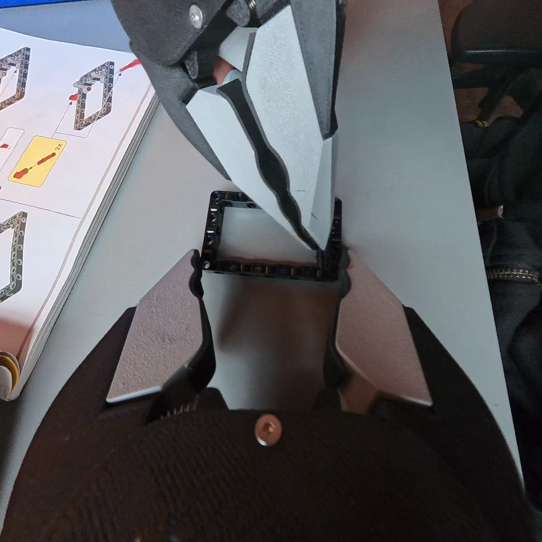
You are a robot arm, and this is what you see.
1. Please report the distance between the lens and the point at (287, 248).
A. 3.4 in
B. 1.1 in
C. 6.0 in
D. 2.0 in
C.
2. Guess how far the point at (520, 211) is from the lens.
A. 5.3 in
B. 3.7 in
A.
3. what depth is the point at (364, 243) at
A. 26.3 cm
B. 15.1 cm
B.
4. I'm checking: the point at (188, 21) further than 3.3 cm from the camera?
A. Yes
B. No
A.
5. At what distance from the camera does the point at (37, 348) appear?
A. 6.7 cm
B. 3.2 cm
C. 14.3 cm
C.
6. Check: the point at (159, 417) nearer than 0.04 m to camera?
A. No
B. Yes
A.
